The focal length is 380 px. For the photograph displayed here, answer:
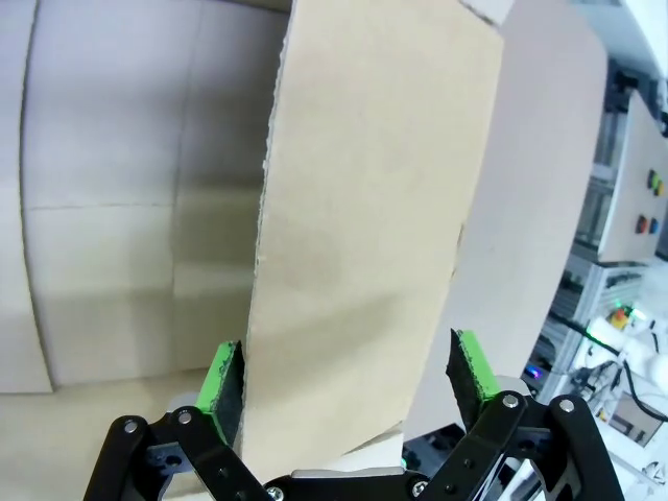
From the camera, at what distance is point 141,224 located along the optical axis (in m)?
0.201

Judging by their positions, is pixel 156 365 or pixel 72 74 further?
pixel 156 365

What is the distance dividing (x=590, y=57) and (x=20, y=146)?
618 mm

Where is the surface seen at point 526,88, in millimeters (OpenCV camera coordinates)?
(201, -178, 337)

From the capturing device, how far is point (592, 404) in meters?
1.497

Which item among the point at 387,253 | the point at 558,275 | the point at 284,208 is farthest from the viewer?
the point at 558,275

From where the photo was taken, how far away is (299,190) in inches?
5.01

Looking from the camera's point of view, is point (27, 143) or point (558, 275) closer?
point (27, 143)

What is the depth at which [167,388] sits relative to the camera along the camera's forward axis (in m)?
0.230

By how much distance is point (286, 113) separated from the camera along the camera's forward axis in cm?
11.4

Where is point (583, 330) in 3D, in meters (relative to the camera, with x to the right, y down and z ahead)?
(0.863, 0.252, 1.106)

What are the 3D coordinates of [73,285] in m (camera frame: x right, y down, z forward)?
(-0.156, 0.017, 0.189)

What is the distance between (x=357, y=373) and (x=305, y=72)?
13.6 cm

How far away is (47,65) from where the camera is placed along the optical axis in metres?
0.141

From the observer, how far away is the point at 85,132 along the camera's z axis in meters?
0.166

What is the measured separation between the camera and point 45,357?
19.0 centimetres

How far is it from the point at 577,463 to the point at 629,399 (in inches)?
85.70

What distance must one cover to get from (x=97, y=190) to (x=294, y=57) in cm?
14.2

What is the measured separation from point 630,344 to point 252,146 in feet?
4.691

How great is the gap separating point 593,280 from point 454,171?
1271mm

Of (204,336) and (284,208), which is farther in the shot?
(204,336)

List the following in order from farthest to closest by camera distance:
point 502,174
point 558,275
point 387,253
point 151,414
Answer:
point 558,275
point 502,174
point 151,414
point 387,253

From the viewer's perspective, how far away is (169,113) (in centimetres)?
18.8
